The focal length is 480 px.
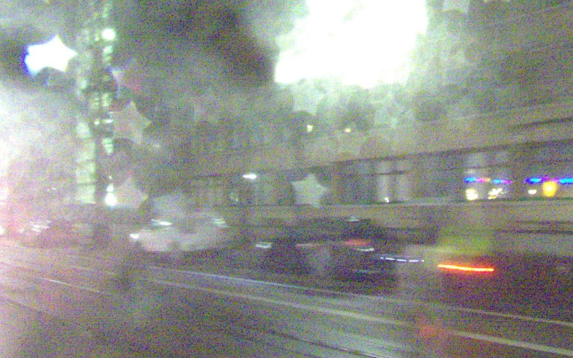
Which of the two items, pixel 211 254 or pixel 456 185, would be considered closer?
pixel 211 254

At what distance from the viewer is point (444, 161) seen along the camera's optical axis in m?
24.5

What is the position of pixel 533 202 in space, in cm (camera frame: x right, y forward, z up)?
(1109, 2047, -101)

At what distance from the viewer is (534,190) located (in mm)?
21112

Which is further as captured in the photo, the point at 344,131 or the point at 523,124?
the point at 344,131

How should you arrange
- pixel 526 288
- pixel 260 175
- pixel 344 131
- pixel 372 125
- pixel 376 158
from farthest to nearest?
pixel 260 175 > pixel 372 125 > pixel 344 131 > pixel 376 158 > pixel 526 288

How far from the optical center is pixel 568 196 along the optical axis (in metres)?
19.9

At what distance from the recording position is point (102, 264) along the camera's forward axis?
55.3 ft

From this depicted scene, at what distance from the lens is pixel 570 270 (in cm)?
765

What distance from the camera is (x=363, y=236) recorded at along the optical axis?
10750 mm

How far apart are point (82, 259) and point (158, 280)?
27.8ft

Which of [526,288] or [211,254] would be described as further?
[211,254]

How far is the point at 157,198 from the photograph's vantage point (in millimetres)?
39328

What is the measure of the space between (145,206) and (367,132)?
21115 millimetres

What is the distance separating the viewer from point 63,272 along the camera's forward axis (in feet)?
46.1

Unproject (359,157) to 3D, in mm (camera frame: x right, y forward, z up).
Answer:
(4364, 28340, 1237)

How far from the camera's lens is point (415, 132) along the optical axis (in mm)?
25473

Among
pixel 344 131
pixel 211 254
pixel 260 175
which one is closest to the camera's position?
pixel 211 254

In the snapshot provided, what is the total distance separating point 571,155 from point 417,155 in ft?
25.3

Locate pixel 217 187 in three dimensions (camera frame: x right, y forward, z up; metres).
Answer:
(-5.37, 39.54, -0.71)

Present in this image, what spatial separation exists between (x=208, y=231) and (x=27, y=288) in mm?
5800

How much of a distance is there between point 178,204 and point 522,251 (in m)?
36.0

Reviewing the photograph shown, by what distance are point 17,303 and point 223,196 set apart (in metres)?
29.4
